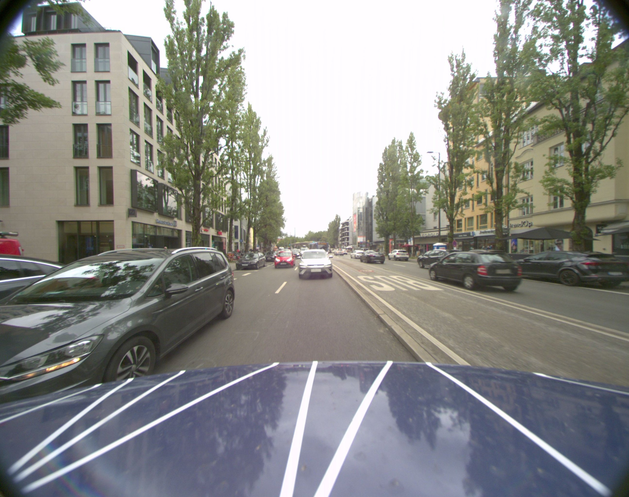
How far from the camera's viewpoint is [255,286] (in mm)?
10336

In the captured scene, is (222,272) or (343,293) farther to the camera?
(343,293)

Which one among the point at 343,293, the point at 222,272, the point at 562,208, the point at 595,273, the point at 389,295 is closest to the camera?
the point at 222,272

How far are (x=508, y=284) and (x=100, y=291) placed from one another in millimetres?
9912

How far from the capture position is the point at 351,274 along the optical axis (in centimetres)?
1332

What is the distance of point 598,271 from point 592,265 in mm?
319

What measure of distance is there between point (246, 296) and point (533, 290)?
9097 mm

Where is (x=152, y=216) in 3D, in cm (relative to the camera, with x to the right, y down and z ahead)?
(-1560, -331, 2111)

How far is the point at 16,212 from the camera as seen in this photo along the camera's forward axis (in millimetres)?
17718

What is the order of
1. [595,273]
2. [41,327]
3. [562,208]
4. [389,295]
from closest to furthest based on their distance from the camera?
[41,327] < [389,295] < [595,273] < [562,208]

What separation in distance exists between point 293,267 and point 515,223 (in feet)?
83.7

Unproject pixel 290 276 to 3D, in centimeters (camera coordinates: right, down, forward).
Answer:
(-157, 158, 1360)

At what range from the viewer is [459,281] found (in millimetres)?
8611

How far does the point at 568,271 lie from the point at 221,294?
533 inches

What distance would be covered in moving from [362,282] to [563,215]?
2194 cm

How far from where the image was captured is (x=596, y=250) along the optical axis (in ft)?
57.9

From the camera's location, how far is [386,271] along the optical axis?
15098 millimetres

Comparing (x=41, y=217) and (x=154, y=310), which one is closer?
(x=154, y=310)

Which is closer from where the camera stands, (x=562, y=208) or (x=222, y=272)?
(x=222, y=272)

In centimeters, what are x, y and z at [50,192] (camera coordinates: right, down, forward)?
(-2125, -464, 1766)

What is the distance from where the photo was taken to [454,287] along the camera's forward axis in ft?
30.6

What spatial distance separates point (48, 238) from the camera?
1774 cm

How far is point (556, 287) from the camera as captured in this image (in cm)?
965
